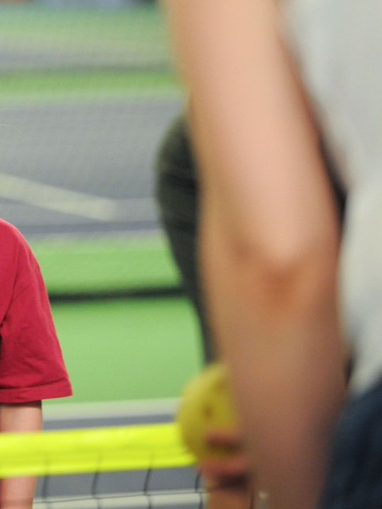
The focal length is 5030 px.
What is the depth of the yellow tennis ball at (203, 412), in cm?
507.2
